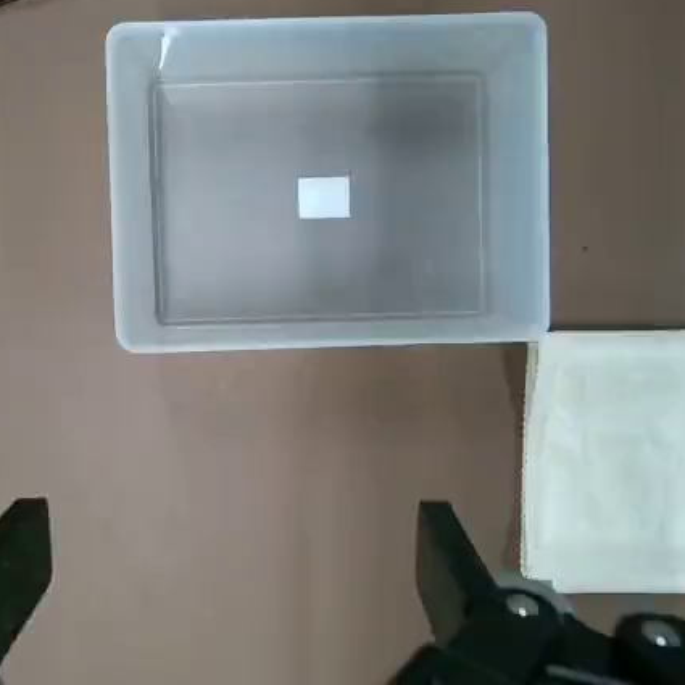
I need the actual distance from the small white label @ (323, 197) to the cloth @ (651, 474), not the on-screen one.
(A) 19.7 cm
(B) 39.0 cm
B
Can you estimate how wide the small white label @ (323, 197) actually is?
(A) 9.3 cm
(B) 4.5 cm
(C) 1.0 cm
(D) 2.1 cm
B
